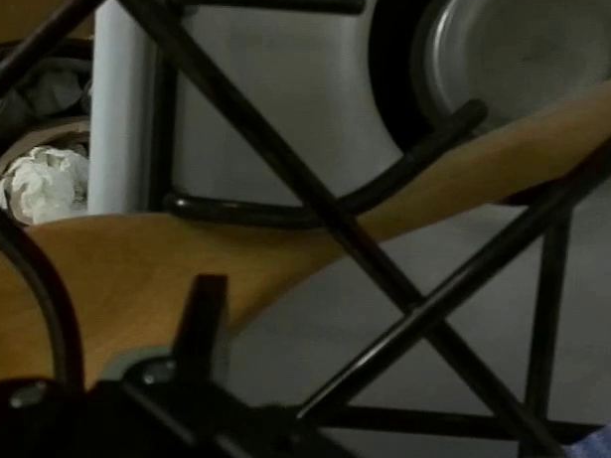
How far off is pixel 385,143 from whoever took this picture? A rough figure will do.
approximately 0.24 meters
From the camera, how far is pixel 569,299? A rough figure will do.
approximately 0.25 meters
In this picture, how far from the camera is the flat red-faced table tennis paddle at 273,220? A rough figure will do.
I can't find the flat red-faced table tennis paddle in this picture.
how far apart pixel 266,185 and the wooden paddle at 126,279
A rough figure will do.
approximately 0.07 meters
